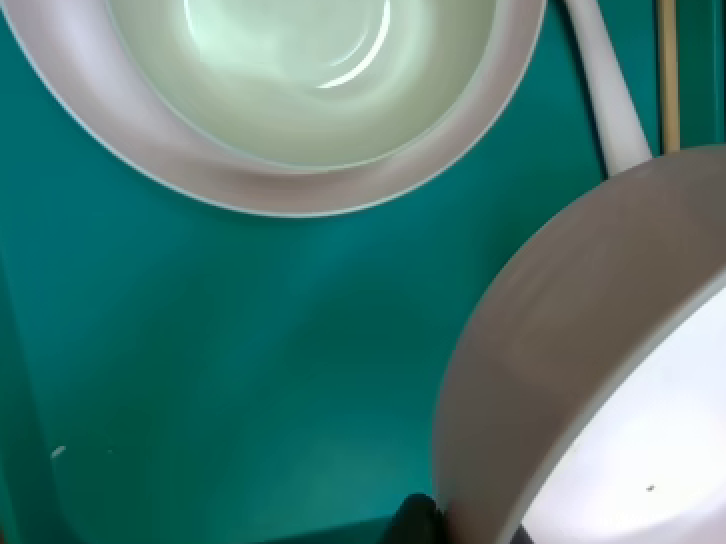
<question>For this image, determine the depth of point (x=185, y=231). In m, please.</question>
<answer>0.26</answer>
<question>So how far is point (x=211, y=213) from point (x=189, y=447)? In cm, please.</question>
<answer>9</answer>
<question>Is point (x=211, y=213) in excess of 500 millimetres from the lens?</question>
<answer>No</answer>
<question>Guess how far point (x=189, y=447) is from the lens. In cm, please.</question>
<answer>27</answer>
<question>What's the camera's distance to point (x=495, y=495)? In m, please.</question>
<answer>0.07</answer>
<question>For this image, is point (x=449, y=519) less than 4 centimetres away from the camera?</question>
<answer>No</answer>
